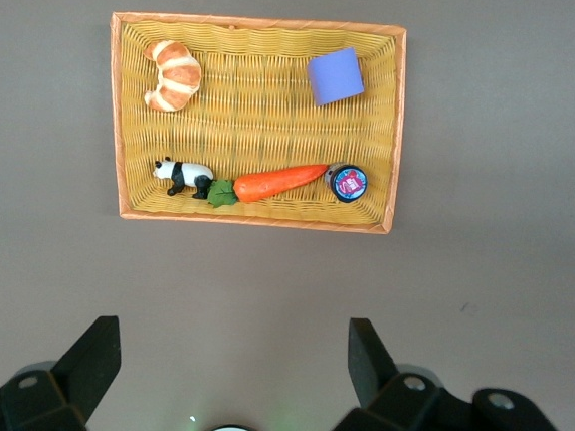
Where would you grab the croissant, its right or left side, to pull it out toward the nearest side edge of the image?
Left

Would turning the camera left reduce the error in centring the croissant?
Yes

